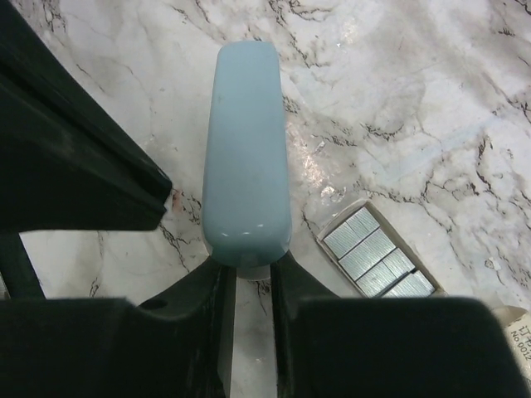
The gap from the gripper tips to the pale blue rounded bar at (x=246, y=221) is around 5 cm.
